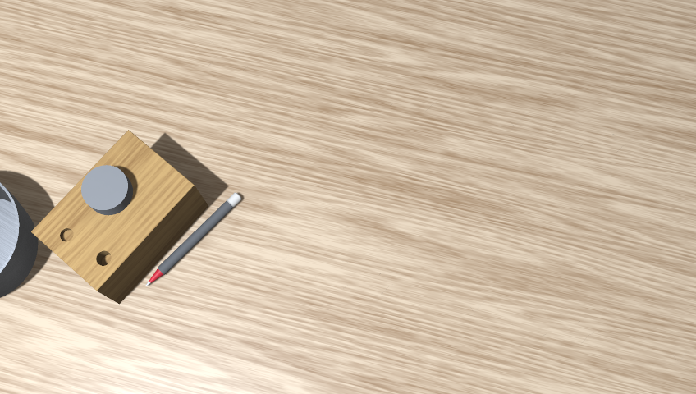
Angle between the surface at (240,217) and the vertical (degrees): 90
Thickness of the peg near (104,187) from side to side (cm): 4.2
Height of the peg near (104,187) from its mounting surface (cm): 1.7
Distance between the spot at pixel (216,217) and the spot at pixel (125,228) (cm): 9.8
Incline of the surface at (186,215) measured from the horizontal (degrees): 90
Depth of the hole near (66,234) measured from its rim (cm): 0.6
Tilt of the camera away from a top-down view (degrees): 16
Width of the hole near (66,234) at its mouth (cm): 1.2
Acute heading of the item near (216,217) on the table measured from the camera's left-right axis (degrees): 46
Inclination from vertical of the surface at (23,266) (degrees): 7
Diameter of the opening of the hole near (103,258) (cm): 1.3
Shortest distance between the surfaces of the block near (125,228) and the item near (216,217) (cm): 0.5
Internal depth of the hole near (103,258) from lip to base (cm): 1.6
